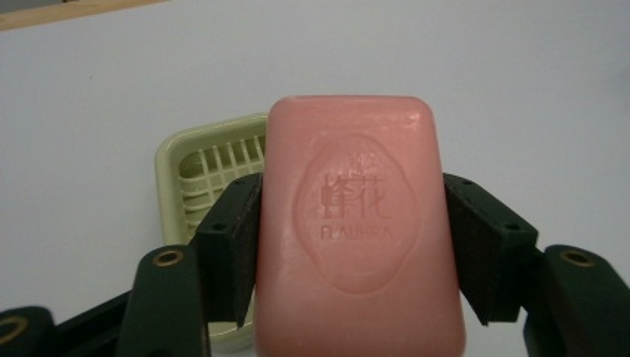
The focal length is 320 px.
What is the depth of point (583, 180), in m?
0.230
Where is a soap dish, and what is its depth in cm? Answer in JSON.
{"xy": [213, 152], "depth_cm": 20.2}
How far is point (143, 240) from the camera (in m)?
0.189
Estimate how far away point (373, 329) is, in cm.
6.8
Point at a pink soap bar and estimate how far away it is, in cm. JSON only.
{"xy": [357, 290], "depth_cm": 6.9}
